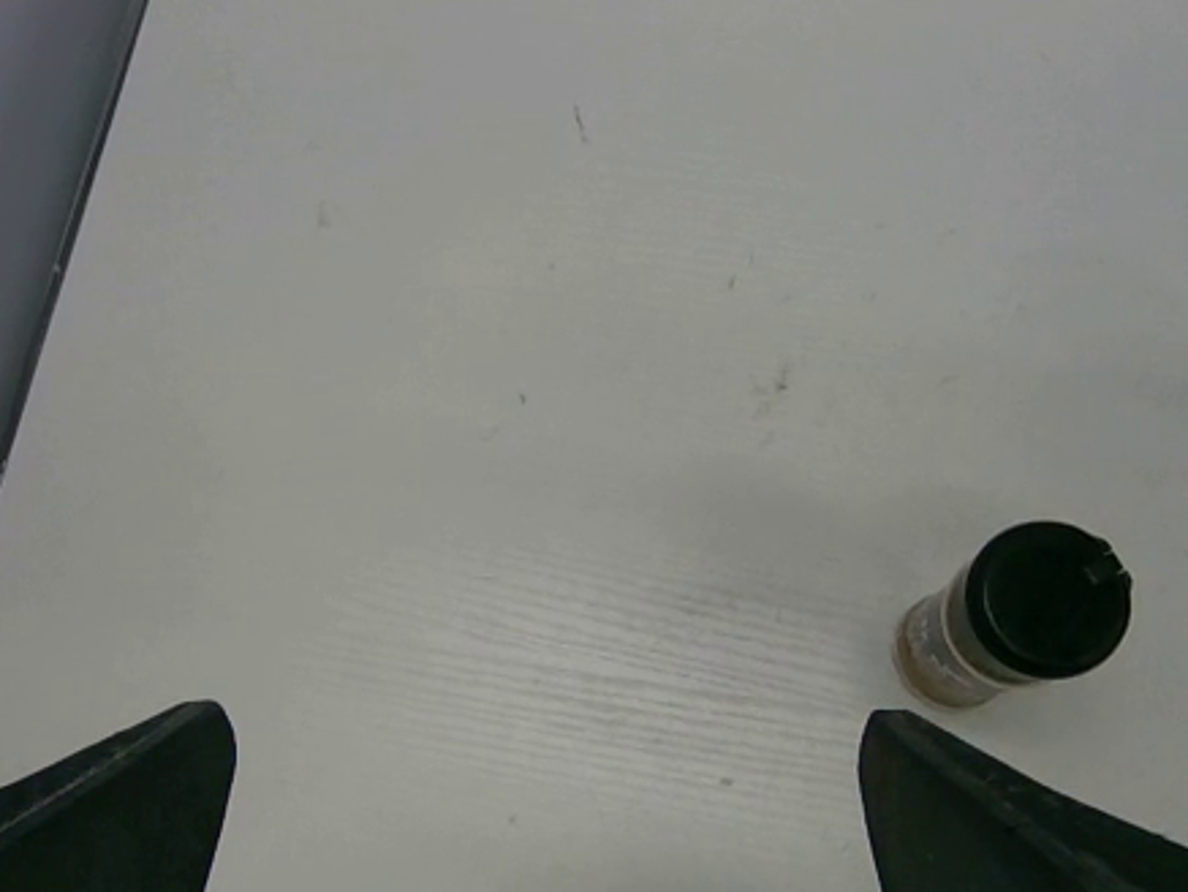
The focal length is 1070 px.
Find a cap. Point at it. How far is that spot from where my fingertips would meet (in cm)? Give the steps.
Where the fingertips would meet: pixel (544, 729), depth ~ 14.9 cm
Cap: pixel (1045, 588), depth ~ 26.4 cm
Ahead = object depth - fingertip depth = 26.4 - 14.9 = 11.5 cm
Right of the fingertips ~ 12.1 cm
Down from the fingertips ~ -2.2 cm
Straight-line distance = sqrt(ahead**2 + right**2 + down**2) = sqrt(11.5**2 + 12.1**2 + (-2.2)**2) = 16.8 cm
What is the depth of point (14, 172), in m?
0.445
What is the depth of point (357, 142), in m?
0.425
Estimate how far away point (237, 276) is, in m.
0.418
